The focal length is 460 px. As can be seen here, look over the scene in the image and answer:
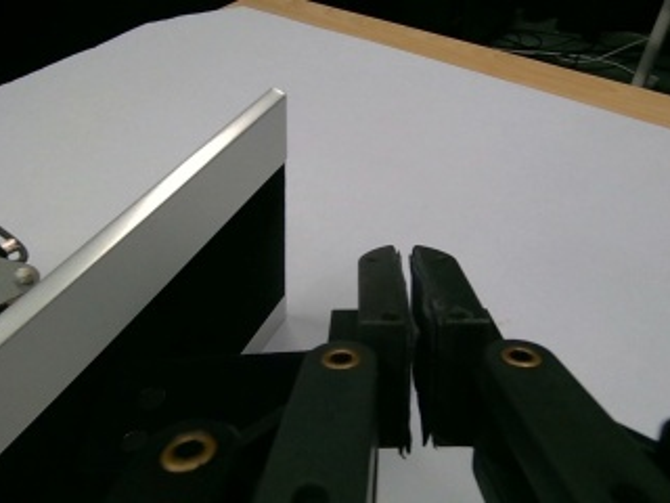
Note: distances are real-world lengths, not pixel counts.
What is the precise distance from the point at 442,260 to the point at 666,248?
267mm

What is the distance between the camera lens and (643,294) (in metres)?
0.263

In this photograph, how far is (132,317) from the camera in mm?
135

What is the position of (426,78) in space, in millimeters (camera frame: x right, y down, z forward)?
(92, -173, 450)

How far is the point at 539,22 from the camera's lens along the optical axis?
194.2 centimetres

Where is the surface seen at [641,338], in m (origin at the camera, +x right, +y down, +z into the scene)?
(0.173, 0.049, 0.245)

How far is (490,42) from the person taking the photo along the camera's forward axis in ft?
6.107

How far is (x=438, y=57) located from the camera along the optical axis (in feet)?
1.666

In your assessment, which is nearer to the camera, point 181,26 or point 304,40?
point 304,40

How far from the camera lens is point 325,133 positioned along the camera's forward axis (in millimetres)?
402

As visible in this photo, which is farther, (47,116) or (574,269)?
(47,116)

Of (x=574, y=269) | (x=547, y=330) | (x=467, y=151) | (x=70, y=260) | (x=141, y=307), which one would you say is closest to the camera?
(x=70, y=260)

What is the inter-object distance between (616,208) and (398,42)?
337mm

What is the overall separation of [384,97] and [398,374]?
395 millimetres

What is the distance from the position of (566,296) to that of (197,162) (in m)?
0.231

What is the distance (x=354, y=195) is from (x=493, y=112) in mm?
163

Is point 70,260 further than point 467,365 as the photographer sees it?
Yes

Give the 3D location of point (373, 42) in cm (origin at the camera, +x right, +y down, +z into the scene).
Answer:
(4.4, -23.5, 50.9)

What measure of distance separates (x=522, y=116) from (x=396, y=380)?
380 millimetres

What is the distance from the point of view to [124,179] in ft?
1.266

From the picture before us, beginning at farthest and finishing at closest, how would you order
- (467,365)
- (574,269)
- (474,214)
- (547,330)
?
(474,214) > (574,269) > (547,330) > (467,365)

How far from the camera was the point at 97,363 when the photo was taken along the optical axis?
12.9 centimetres

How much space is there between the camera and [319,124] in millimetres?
412
